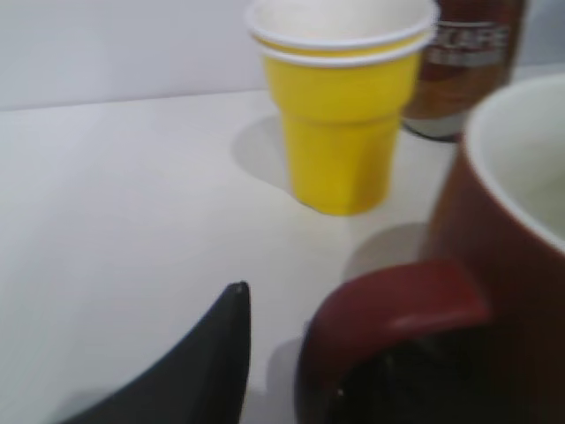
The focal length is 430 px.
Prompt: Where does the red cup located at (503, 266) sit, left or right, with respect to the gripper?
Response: right

